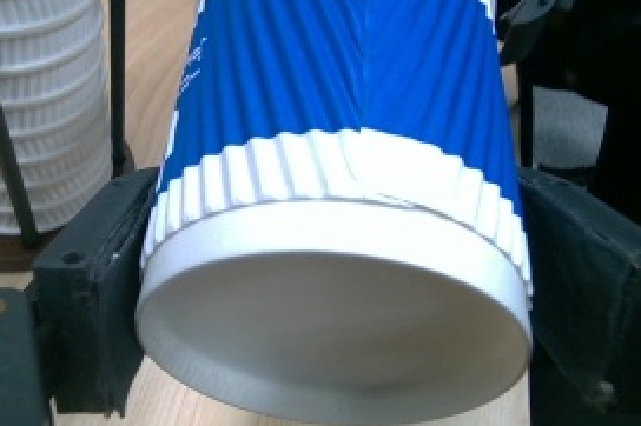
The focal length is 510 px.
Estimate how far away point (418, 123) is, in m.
0.067
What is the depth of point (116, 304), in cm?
7.3
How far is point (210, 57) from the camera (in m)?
0.082
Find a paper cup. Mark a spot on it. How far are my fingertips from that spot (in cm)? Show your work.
Where the fingertips would meet: at (322, 205), depth ~ 11.4 cm
Paper cup: at (331, 309), depth ~ 6.7 cm
Ahead = object depth - fingertip depth = 6.7 - 11.4 = -4.7 cm
Right of the fingertips ~ -0.3 cm
Down from the fingertips ~ 1.1 cm
Straight-line distance = sqrt(ahead**2 + right**2 + down**2) = sqrt((-4.7)**2 + (-0.3)**2 + 1.1**2) = 4.8 cm
